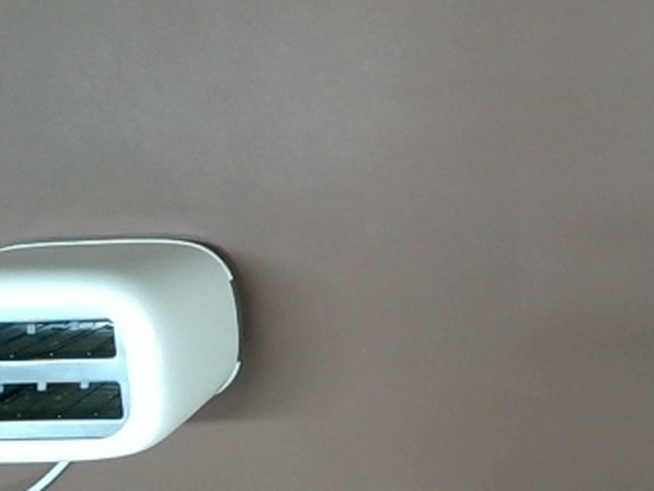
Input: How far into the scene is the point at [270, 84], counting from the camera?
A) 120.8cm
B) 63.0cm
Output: B) 63.0cm
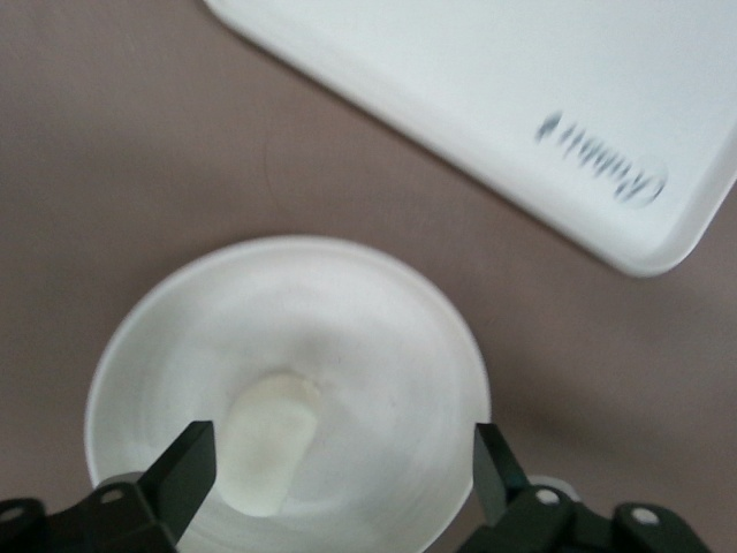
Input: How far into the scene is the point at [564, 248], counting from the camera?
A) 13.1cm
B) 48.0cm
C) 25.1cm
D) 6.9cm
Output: C) 25.1cm
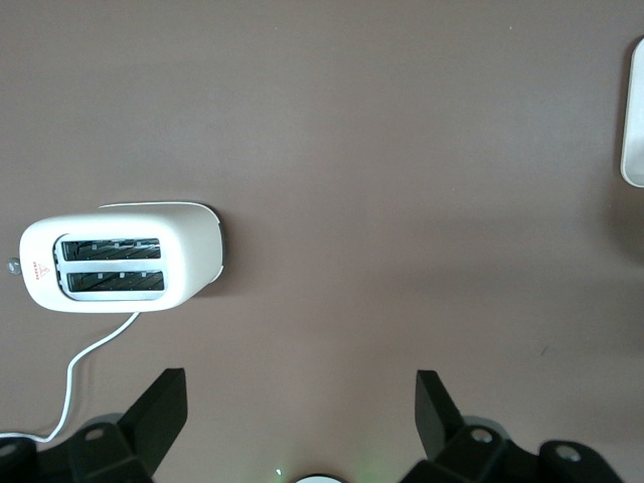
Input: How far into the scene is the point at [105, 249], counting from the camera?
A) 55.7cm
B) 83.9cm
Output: A) 55.7cm
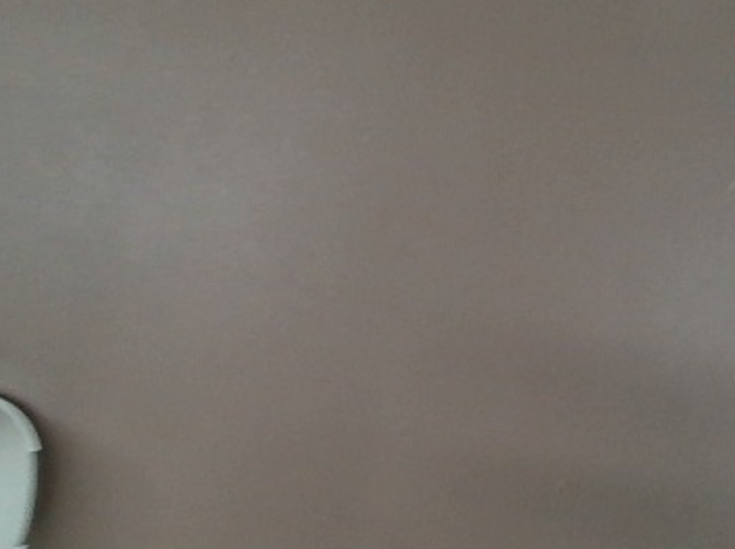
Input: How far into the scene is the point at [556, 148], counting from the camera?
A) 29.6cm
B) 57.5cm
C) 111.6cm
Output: B) 57.5cm
